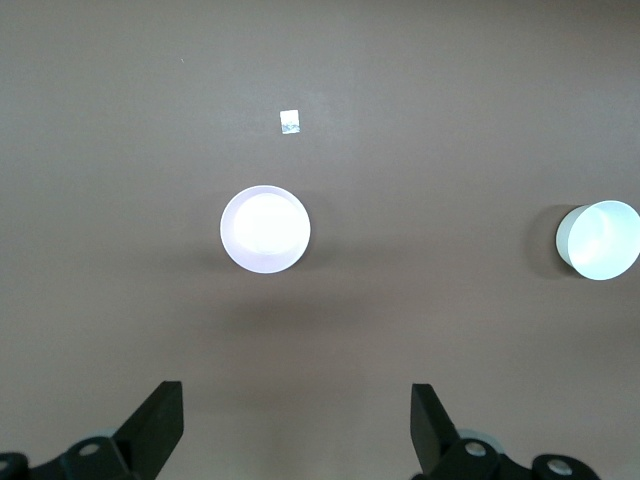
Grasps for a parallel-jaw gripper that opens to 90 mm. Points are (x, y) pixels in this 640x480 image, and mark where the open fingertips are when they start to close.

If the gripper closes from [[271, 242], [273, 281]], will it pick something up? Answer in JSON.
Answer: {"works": true}

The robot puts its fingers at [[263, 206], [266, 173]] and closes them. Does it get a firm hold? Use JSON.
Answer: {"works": true}

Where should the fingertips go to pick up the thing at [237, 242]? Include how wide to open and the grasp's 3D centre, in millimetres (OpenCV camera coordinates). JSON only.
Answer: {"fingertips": [[219, 208], [243, 218]], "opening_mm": 35, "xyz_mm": [-127, -43, 539]}

